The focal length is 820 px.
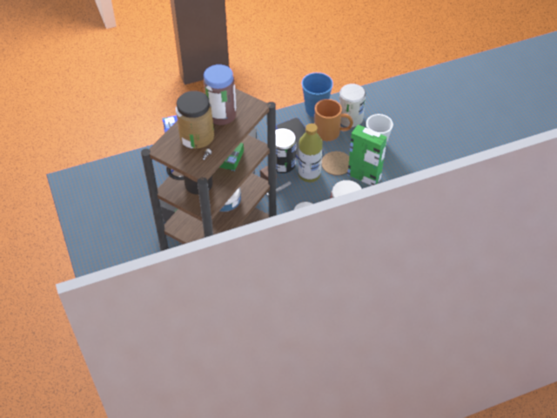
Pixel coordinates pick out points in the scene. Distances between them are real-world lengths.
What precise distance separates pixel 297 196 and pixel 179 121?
1.978 feet

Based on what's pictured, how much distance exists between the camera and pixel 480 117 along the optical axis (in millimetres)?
2422

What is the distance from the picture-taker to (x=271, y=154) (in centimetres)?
197.0

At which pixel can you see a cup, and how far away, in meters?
[316,91], 2.430 meters

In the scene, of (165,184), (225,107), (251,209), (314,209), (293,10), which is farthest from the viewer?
(293,10)

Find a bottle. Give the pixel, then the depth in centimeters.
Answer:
[310,154], 217.9 centimeters

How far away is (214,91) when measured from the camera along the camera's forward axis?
68.00 inches

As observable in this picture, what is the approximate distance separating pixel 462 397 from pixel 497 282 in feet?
2.20

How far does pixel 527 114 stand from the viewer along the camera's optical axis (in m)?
2.43

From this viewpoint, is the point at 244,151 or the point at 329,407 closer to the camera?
the point at 244,151

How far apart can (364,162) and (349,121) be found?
0.693 feet

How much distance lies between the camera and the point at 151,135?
3435mm

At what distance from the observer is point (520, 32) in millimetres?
3833

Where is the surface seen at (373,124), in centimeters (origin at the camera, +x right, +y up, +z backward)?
(27.1, 23.9, -233.0)

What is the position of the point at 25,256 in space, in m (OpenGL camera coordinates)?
(-0.944, -0.177, -3.059)

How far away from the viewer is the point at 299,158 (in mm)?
2218

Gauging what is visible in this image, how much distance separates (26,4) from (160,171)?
2.09 m

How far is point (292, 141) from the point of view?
2.22 metres

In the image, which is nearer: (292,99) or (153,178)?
(153,178)
